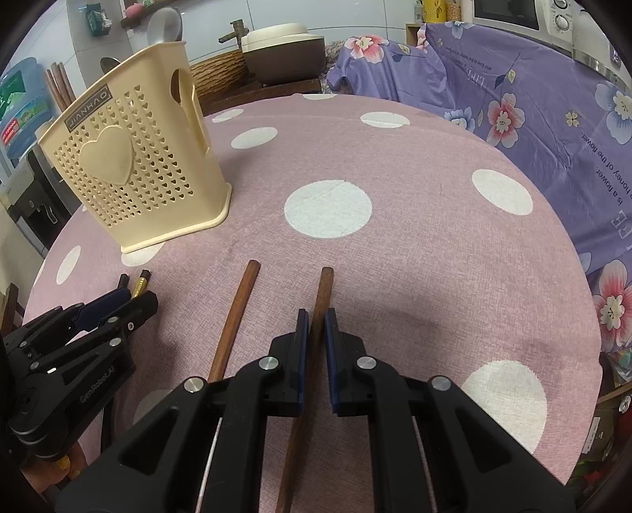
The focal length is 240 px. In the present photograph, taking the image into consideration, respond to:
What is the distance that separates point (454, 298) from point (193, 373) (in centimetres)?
16.1

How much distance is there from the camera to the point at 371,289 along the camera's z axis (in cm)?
13.9

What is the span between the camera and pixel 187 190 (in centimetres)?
16.5

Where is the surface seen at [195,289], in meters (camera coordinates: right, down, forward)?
(-0.085, 0.024, 0.156)

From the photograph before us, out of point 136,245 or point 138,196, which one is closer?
point 138,196

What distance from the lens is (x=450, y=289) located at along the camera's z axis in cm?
13.0

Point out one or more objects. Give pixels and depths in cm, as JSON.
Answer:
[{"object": "brown chopstick", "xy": [322, 299], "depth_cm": 13.8}]

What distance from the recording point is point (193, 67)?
1.591 ft

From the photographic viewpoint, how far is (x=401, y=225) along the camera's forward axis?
166 millimetres

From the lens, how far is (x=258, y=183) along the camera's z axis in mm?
225

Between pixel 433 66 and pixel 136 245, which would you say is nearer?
pixel 136 245

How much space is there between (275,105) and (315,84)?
0.277 meters

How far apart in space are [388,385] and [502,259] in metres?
0.136

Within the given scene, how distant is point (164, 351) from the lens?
0.127 metres

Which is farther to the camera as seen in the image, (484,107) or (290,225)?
(484,107)

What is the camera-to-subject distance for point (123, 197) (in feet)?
0.498

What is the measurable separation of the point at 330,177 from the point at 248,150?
0.132 m

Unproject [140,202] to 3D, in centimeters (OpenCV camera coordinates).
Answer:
(-14.5, -4.3, 16.0)
